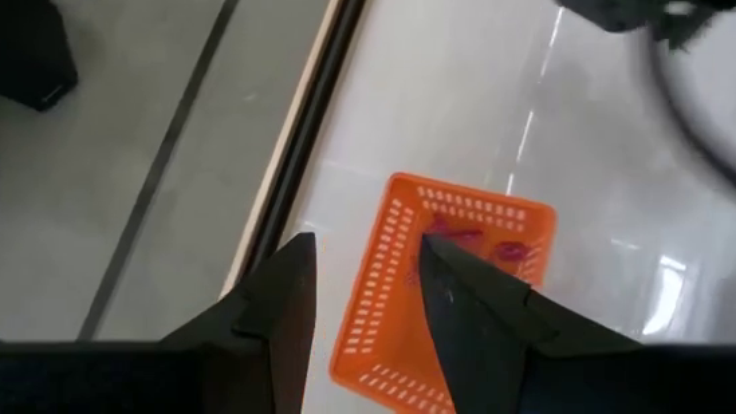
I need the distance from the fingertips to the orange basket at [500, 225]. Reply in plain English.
Straight-line range from the fingertips to the orange basket at [500, 225]: 0.241 m.
